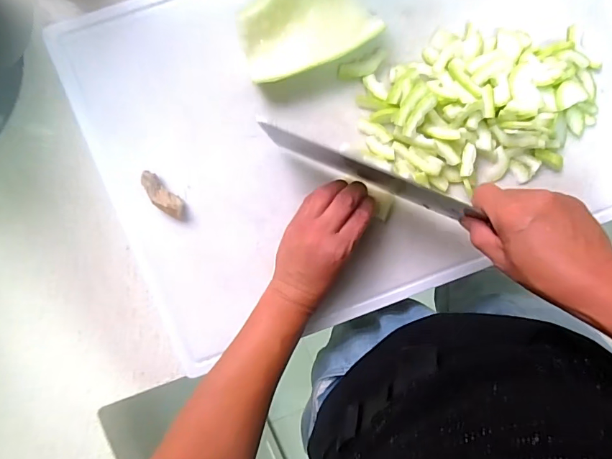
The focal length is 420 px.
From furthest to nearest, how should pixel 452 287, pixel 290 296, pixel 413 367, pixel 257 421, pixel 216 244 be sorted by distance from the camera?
pixel 452 287 > pixel 216 244 > pixel 290 296 > pixel 257 421 > pixel 413 367

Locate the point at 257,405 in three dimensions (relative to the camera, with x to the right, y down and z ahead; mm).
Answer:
(-41, 154, 377)

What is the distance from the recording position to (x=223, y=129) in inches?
17.85

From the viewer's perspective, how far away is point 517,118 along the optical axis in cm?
41.7

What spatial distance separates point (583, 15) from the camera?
427 millimetres

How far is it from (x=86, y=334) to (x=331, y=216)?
31.7 cm

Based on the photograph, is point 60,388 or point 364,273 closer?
point 364,273

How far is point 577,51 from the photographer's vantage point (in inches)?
16.76

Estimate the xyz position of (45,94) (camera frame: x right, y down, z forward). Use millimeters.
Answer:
(-270, -142, 473)

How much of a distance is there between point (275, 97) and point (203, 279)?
213 mm

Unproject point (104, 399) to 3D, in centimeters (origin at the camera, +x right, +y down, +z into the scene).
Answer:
(-23.2, 19.9, 52.4)

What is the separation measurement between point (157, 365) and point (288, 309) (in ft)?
0.64

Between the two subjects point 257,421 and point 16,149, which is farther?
point 16,149

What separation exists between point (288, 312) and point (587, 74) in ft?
1.35

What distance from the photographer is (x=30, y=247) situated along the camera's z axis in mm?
499

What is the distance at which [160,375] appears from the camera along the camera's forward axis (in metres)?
0.51

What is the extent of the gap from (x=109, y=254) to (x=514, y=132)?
464 mm

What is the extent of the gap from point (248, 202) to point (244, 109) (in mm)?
98

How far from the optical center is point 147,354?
0.51 meters

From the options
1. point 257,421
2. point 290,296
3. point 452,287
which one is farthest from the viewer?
point 452,287

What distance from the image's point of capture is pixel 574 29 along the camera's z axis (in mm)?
430

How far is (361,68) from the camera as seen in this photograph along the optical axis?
17.29 inches
